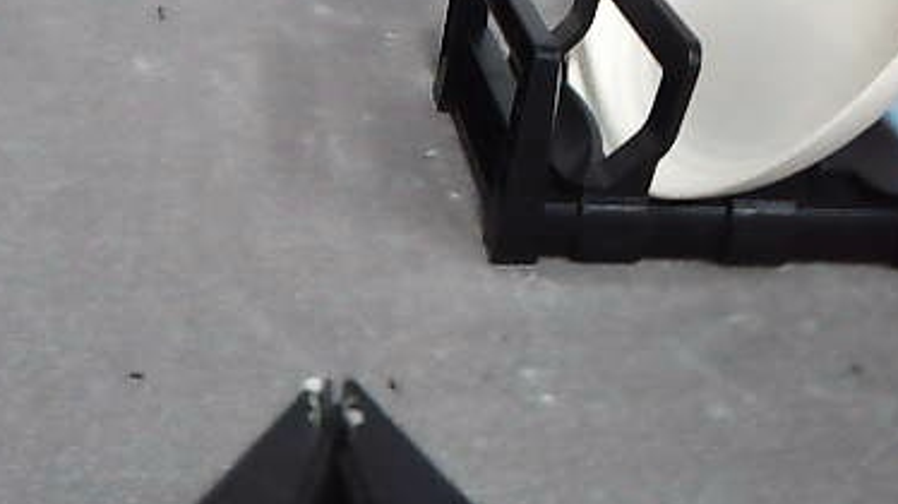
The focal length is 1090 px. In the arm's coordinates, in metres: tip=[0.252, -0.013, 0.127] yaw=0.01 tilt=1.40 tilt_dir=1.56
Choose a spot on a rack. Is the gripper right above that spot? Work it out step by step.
Rack: pixel (558, 198)
Where the gripper would land: below the picture
Gap right in the picture ~ 0.085 m
Gap up in the picture ~ 0.211 m
Picture right, in the arm's axes = (cos(yaw), sin(yaw)) = (cos(0.01), sin(0.01)) = (1.000, 0.010)
Picture up, in the arm's axes = (-sin(yaw), cos(yaw)) = (-0.010, 1.000)
Move = gap right * picture right + gap up * picture up = 0.085 * (1.000, 0.010) + 0.211 * (-0.010, 1.000) = (0.083, 0.212) m
Target = tip + move = (0.252, -0.013) + (0.083, 0.212) = (0.335, 0.199) m
Length of the move = sqrt(0.083**2 + 0.212**2) = 0.228 m
Lined up (within 0.02 m)? 0.228 >= 0.02, so no
